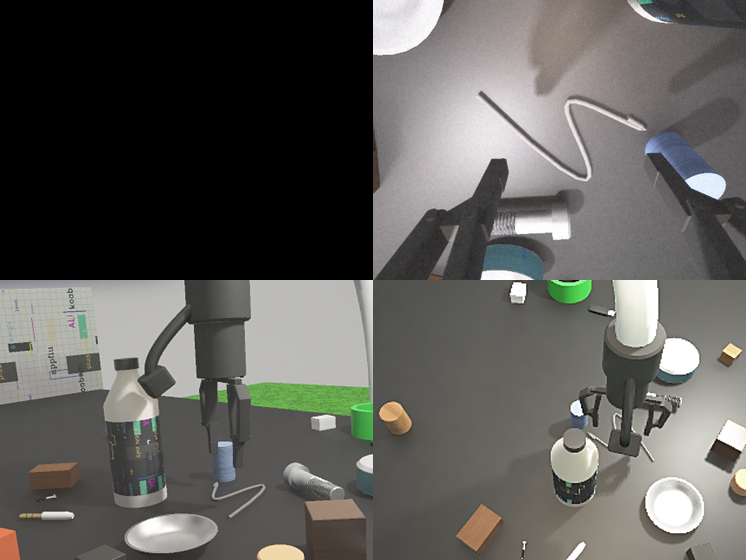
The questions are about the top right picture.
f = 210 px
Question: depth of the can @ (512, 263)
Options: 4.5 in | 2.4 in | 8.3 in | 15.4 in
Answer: 8.3 in

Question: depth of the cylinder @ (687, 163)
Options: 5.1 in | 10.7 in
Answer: 5.1 in

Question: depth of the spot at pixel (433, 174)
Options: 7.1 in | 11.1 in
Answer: 7.1 in

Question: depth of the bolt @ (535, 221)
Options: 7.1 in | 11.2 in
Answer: 7.1 in

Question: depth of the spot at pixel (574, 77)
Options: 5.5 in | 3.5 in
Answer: 5.5 in

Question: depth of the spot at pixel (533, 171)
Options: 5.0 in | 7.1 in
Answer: 7.1 in

